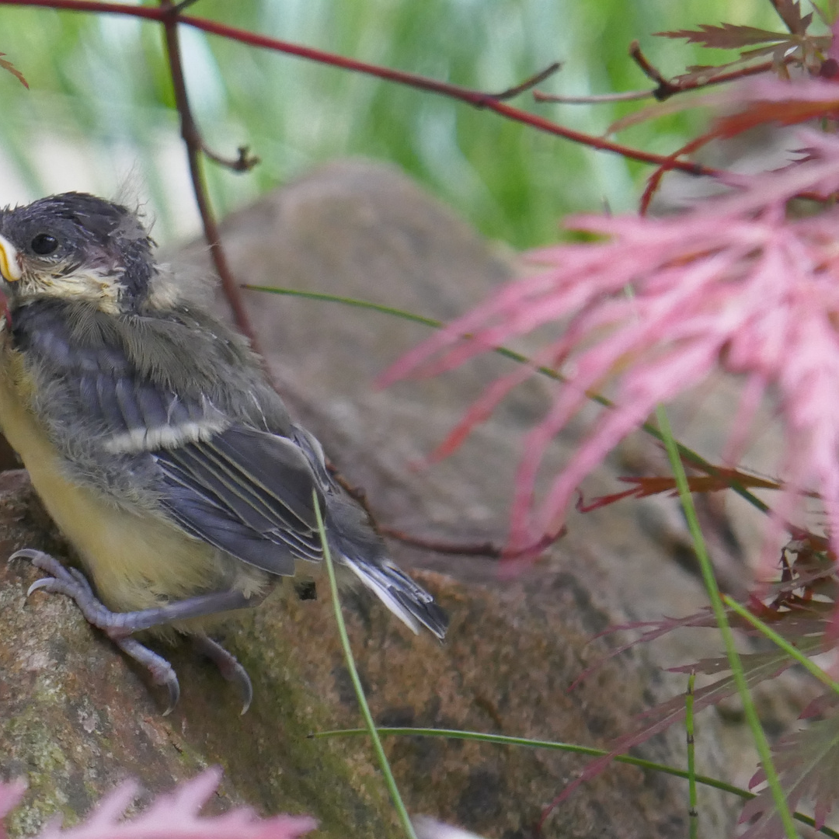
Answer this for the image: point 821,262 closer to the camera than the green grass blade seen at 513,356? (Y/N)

Y

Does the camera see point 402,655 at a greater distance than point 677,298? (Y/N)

Y

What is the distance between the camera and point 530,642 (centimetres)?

34.5

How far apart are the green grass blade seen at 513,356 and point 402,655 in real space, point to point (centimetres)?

8.5

